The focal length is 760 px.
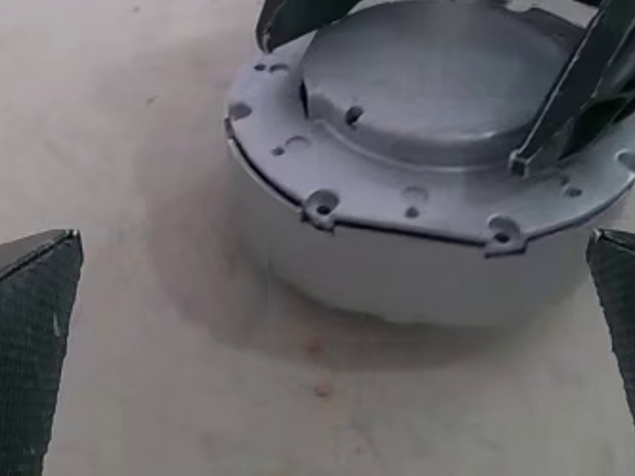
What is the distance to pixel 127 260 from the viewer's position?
0.601ft

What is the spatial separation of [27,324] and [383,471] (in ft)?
0.302

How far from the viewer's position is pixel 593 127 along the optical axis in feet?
0.472

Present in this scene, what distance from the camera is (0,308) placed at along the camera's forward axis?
0.248 ft

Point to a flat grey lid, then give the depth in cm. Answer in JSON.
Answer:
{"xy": [433, 86], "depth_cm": 16.3}

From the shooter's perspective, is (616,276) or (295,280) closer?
(616,276)

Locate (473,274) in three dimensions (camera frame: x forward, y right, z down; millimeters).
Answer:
(148, 29, 7)

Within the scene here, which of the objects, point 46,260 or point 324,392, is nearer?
point 46,260

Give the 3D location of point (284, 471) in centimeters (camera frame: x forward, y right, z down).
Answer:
(15.3, -0.7, 4.6)

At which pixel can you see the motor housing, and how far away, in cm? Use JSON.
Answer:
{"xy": [421, 268], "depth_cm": 14.8}

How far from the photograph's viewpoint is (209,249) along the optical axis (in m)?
0.187

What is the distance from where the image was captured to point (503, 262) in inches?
5.71

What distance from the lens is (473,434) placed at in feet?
0.527

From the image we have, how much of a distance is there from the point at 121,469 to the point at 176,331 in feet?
0.109

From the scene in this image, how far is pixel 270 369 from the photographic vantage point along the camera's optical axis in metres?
0.167

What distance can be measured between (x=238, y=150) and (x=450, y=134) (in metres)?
0.045

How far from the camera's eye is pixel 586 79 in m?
0.139

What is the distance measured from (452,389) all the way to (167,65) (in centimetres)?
13.0
